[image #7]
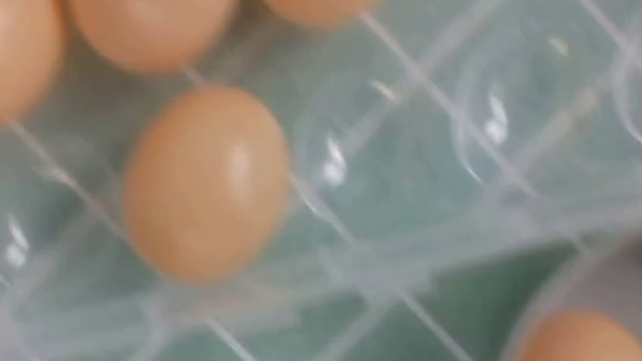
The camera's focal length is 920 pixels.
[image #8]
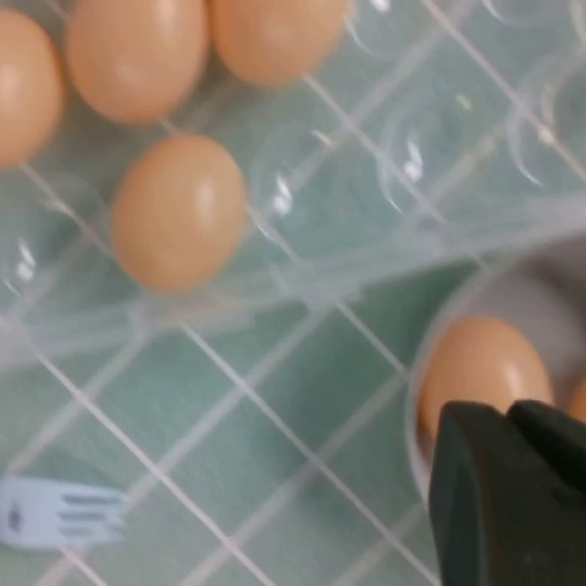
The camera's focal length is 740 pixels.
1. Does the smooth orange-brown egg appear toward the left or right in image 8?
left
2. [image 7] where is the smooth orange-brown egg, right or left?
left
